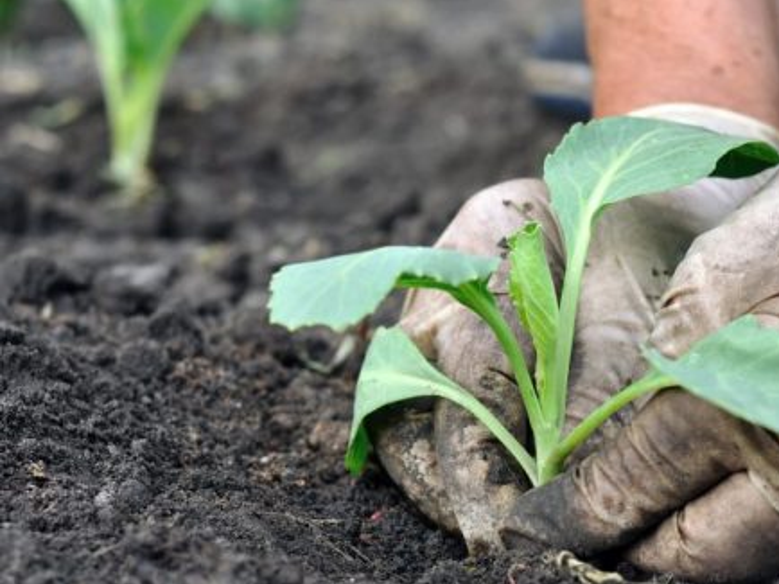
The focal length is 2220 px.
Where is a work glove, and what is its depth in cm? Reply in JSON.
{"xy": [602, 331], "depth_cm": 72.3}
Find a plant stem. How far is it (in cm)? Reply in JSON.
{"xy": [516, 367], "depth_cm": 68.8}
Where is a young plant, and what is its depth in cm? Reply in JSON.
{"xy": [711, 365], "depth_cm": 61.8}
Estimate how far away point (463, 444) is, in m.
0.709
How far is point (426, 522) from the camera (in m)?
0.739
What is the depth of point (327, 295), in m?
0.623
